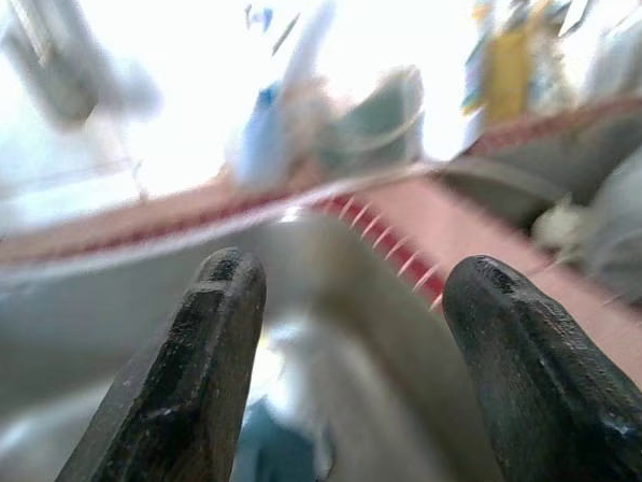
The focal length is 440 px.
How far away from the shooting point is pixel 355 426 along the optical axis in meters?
0.372

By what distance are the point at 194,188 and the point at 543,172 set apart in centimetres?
39.6

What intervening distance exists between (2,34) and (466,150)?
41.7 centimetres

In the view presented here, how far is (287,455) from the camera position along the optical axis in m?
0.327

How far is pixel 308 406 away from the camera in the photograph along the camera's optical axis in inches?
15.63

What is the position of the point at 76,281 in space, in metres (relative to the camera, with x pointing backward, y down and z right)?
(-0.364, 0.034, -0.206)

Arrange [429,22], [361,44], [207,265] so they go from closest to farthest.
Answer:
[207,265], [429,22], [361,44]

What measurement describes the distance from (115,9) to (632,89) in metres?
0.594

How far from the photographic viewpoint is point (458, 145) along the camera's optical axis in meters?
0.425

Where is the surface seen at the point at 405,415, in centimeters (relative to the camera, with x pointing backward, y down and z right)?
(-35.8, 14.5, 7.0)

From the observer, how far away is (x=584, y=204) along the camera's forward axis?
537mm

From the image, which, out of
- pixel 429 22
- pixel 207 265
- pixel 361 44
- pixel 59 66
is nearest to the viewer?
pixel 207 265

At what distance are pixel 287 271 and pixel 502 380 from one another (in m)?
0.355

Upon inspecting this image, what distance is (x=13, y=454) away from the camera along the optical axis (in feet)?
1.253

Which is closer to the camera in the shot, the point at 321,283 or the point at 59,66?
the point at 59,66

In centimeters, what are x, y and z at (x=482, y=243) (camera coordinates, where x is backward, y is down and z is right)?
(-30.5, 0.2, 11.4)

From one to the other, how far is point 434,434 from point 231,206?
259 millimetres

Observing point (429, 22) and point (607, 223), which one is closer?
point (429, 22)

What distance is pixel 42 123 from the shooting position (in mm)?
377

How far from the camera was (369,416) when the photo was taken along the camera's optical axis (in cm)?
37.4

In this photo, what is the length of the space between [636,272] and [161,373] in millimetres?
511

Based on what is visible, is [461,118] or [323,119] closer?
[323,119]

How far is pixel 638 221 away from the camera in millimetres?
455
